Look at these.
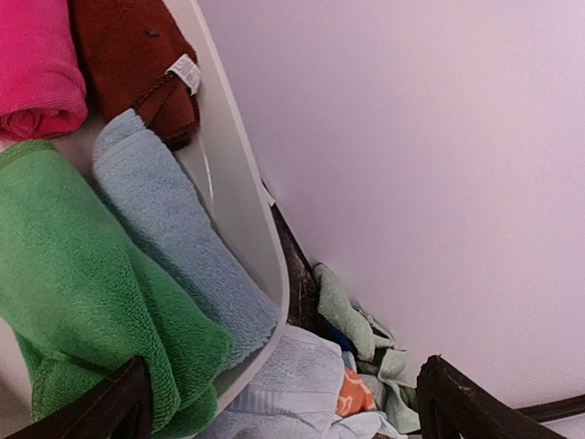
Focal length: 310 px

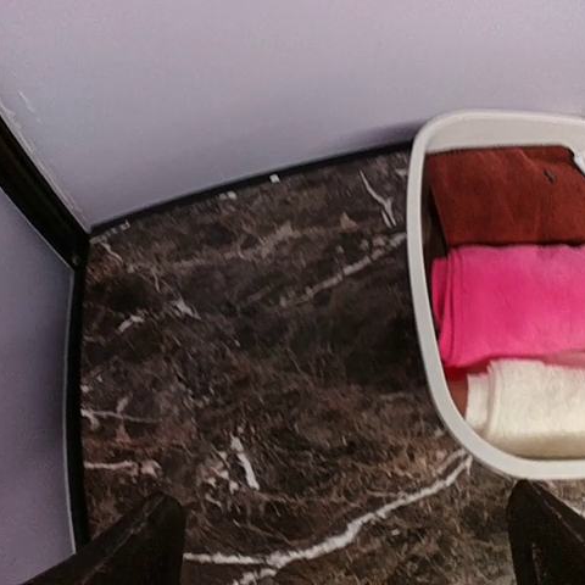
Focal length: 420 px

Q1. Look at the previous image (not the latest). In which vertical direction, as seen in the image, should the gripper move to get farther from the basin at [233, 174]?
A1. down

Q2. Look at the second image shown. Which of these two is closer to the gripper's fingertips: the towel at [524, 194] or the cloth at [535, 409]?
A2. cloth

